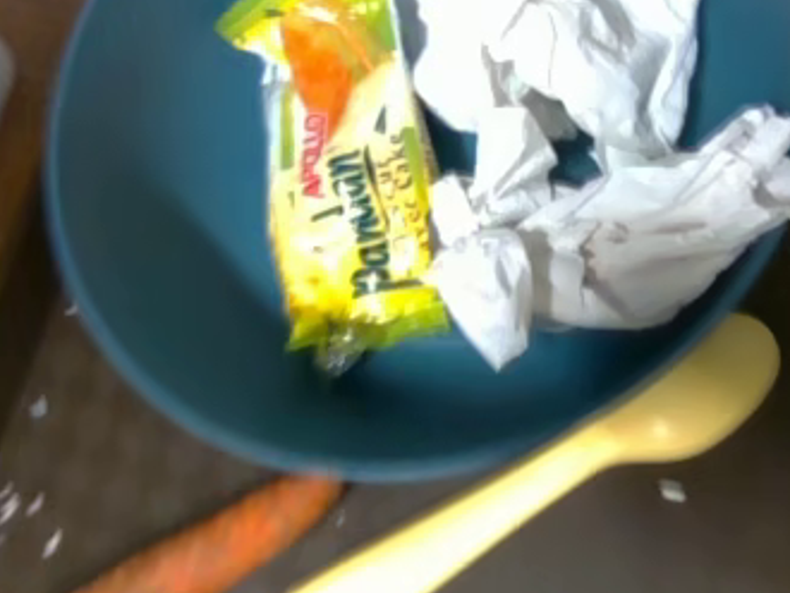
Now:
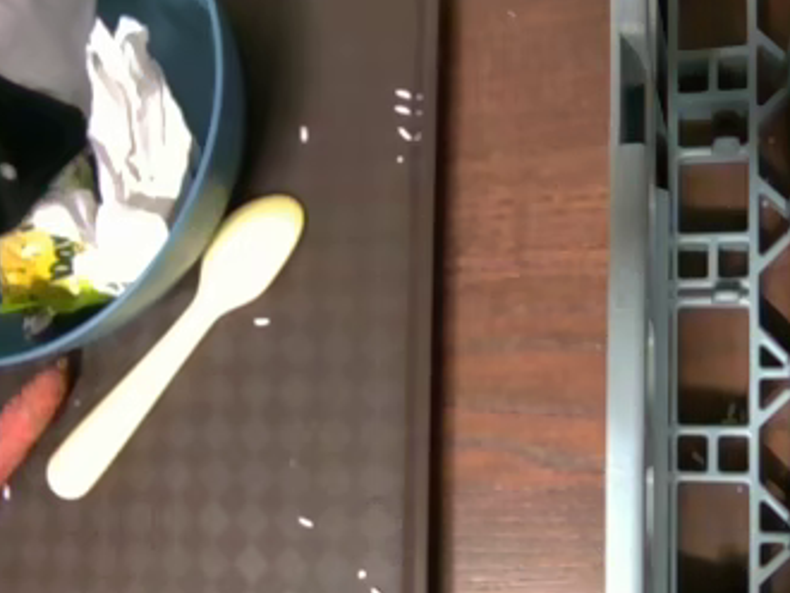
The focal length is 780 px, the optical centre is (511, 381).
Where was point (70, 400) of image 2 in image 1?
[334, 514]
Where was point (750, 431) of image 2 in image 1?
out of view
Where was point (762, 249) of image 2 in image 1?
out of view
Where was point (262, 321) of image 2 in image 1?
[673, 494]
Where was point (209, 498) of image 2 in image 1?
out of view
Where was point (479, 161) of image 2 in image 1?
out of view
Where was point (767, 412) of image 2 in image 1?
out of view
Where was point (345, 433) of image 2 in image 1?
out of view
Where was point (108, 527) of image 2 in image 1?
out of view
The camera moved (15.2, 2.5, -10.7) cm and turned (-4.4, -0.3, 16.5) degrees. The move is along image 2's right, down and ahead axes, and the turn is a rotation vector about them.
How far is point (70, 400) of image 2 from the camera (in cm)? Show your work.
Match in image 1: (334, 514)
Lens distortion: small
Without the rotation = (334, 514) rotated by (4.4, 0.3, -16.5) degrees = (376, 497)
Parallax in x = 376 − 70 = 306 px
Pixels from centre = 376 − 511 = -135 px
Depth = (focal length × move right − pixels from centre × move ahead) ÷ parallax = (780 × 15.2 − (-135) × (-10.7)) ÷ 306 = (11856 − 1444.5) ÷ 306 = 10411.5 ÷ 306 = 34.0 cm
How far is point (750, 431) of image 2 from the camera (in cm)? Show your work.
Match in image 1: out of view, so can't triangulate
Depth by eye ≈ 26.4 cm
